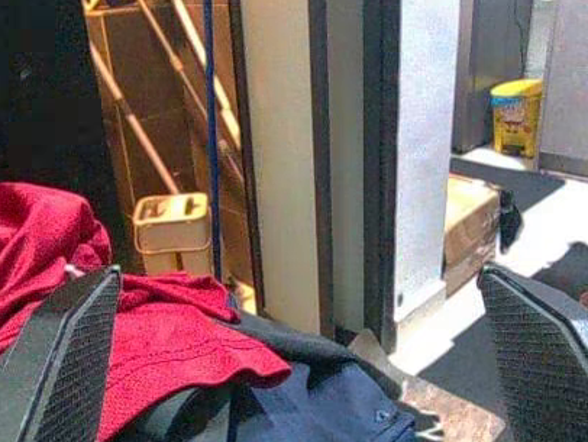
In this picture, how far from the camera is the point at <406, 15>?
1029 mm, roughly.

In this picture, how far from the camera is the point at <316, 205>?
1047 mm, roughly.

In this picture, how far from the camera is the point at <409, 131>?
1120 mm, roughly.

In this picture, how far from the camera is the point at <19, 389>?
73 mm, roughly.

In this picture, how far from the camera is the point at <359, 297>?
1211 mm, roughly.

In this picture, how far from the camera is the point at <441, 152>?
1217 mm, roughly.

